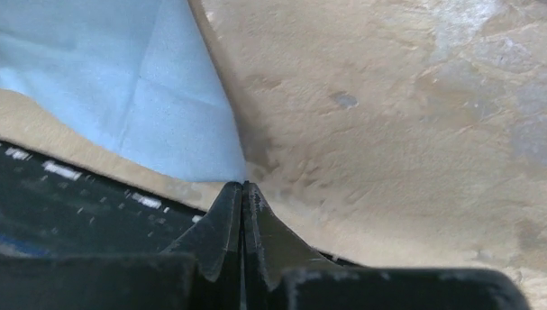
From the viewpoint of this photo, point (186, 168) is 15.2 cm away.
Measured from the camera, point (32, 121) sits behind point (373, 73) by 3.1 cm.
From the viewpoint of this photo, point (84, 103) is 14.1 cm away.
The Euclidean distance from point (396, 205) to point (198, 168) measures 8.1 cm.
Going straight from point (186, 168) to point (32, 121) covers 7.9 cm.
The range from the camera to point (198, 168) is 15.1 cm.
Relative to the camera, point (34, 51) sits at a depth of 13.2 cm.
